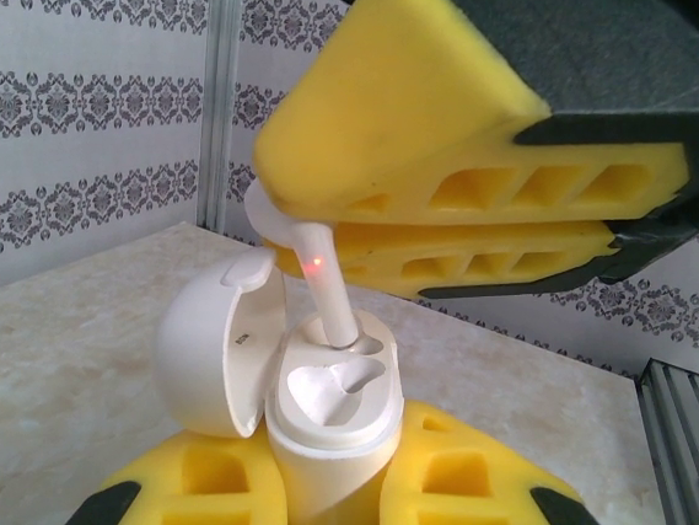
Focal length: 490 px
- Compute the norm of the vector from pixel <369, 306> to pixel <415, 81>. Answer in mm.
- 610mm
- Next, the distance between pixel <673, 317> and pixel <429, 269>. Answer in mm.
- 682mm
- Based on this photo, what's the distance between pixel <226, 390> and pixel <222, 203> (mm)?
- 842mm
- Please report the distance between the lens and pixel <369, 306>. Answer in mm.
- 667mm
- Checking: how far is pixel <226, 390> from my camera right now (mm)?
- 68mm
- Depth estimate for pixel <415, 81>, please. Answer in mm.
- 64mm
